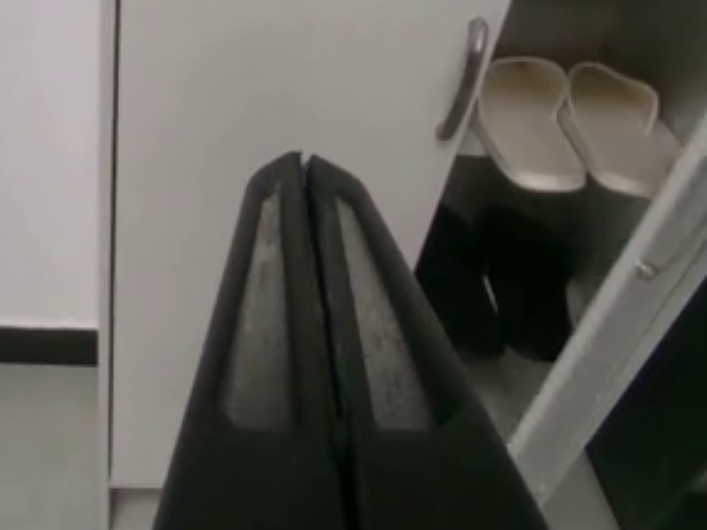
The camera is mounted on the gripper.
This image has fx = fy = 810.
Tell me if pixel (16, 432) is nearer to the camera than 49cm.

nope

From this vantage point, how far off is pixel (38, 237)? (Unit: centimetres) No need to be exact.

about 106cm

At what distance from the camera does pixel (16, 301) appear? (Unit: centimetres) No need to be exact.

about 113cm

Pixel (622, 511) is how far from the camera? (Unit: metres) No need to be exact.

about 1.27m

